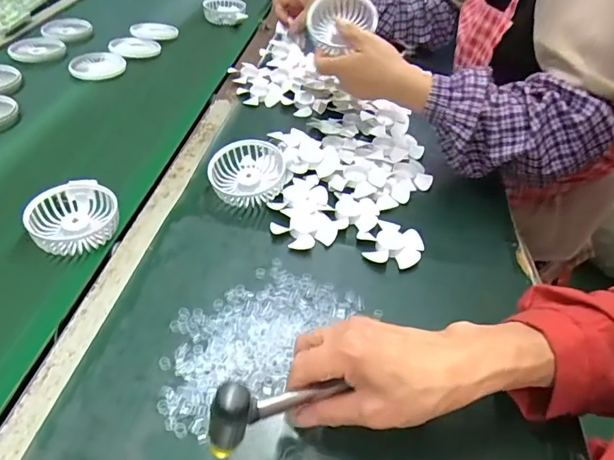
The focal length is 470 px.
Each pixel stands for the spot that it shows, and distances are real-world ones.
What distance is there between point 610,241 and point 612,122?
3.432 feet

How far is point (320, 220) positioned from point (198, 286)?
157mm

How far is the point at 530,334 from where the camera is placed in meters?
0.329

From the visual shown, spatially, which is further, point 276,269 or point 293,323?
point 276,269

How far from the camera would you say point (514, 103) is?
534 mm

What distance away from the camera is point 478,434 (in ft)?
1.260

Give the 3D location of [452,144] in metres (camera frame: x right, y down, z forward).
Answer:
(0.177, -0.104, 0.573)

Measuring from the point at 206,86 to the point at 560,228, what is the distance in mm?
700

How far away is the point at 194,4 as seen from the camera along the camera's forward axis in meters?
1.292

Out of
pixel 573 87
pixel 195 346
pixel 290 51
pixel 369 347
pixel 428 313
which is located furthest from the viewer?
pixel 290 51

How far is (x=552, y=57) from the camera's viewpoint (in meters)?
0.551

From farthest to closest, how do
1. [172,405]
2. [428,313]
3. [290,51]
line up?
1. [290,51]
2. [428,313]
3. [172,405]

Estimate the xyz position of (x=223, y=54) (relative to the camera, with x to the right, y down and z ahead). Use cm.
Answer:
(-17.4, -36.7, 98.1)

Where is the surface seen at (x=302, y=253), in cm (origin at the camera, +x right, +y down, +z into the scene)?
(-0.5, 2.4, 50.1)

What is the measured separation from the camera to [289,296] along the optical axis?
0.452 metres

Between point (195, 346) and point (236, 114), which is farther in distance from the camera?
point (236, 114)

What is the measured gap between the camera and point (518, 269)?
0.516m

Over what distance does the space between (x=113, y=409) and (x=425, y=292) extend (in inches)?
11.81

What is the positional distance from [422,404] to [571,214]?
568 millimetres

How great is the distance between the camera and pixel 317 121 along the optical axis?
69.2 centimetres

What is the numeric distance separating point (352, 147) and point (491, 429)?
15.31 inches

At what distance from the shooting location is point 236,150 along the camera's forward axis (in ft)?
1.894
